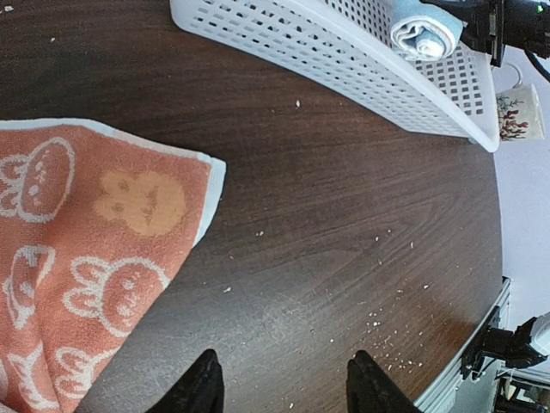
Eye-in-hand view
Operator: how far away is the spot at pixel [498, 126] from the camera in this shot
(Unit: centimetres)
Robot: Roughly 24.4 cm from the viewpoint.
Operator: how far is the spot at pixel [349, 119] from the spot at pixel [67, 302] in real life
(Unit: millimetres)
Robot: Somewhere around 273 mm.
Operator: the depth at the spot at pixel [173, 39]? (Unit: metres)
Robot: I'd estimate 0.176 m.
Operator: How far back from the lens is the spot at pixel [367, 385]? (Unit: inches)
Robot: About 2.8 in.
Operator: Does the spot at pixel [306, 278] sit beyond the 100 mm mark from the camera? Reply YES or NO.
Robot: YES
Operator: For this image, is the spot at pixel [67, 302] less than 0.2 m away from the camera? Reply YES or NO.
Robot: YES
